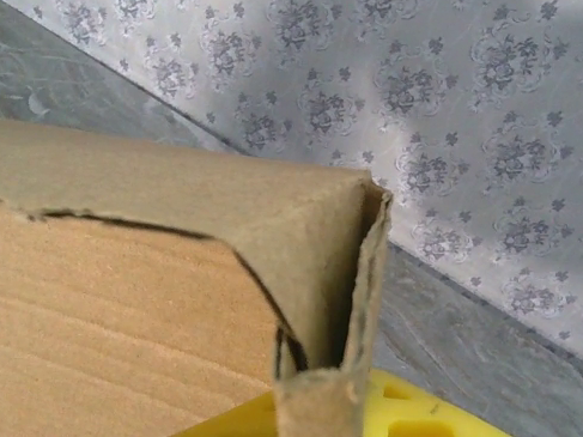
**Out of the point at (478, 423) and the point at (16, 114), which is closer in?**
The point at (478, 423)

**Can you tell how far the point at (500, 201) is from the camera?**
438 millimetres

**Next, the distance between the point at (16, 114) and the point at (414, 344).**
442 millimetres

